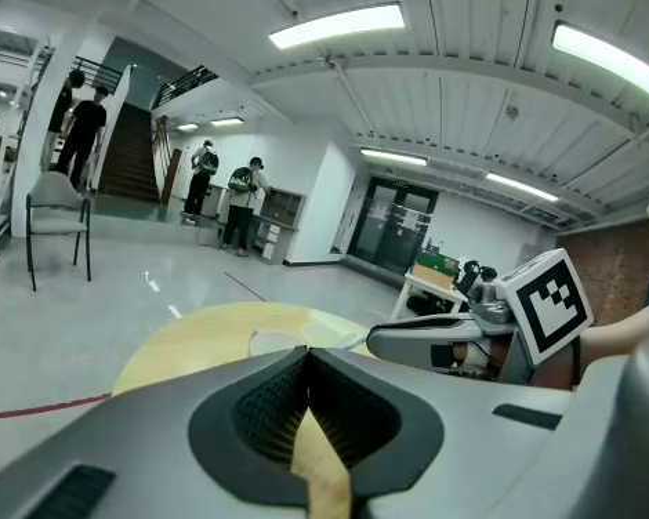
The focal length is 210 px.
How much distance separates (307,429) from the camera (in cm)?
23.9

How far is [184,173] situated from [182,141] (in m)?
1.490

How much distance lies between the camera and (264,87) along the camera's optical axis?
2.960 m

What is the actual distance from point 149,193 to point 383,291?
579.6cm

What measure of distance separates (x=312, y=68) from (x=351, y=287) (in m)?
3.622

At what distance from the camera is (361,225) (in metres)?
5.408

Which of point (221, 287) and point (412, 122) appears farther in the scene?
point (412, 122)

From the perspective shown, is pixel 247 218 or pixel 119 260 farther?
pixel 247 218

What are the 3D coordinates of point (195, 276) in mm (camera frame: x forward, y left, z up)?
(2130, 1474, -209)

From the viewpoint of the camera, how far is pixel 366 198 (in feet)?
17.591

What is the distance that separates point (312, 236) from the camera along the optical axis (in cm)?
415.8

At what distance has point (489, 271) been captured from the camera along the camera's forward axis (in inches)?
127.80

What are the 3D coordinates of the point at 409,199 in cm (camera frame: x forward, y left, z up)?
(494.5, -213.2, 148.2)

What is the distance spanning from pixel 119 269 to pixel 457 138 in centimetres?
498.1

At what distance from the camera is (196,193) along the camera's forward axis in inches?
143.96

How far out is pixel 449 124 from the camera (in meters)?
2.638

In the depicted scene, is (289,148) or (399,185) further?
(399,185)

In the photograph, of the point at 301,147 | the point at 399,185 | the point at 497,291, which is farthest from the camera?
the point at 399,185

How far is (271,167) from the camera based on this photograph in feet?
13.391

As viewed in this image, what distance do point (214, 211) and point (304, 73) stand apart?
143.81 inches

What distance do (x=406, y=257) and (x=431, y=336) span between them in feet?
17.110

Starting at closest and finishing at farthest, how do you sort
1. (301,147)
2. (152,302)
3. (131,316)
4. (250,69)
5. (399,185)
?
(131,316), (152,302), (250,69), (301,147), (399,185)

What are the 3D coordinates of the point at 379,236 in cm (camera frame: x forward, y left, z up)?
(524.1, -139.2, 57.5)
